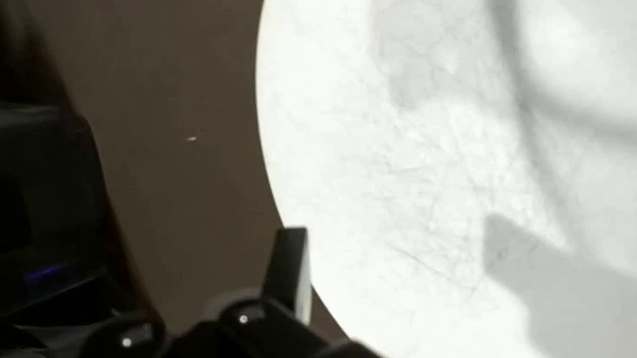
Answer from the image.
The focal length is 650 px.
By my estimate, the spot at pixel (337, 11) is 10 inches from the camera.
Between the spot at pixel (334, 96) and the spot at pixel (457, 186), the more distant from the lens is the spot at pixel (334, 96).
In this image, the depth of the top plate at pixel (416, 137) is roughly 9 inches.
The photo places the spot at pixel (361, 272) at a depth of 11 inches.
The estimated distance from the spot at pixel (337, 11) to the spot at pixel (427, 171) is 3 inches.
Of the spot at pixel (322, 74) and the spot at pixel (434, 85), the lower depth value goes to the spot at pixel (434, 85).
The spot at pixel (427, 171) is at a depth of 9 inches.
